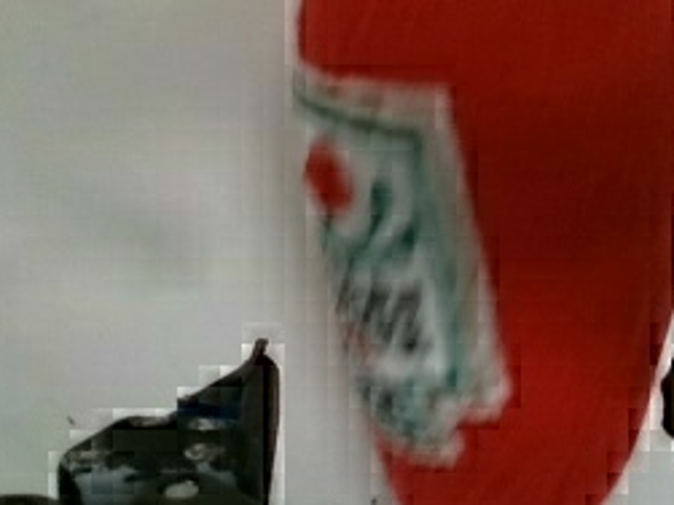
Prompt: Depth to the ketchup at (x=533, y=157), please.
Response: Around 16.6 centimeters.

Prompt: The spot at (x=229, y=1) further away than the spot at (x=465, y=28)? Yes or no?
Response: yes

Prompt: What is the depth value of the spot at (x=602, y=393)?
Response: 17.7 centimeters, roughly.

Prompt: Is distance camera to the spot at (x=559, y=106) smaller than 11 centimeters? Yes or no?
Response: no

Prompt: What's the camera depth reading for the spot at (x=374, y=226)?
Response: Around 17.1 centimeters.

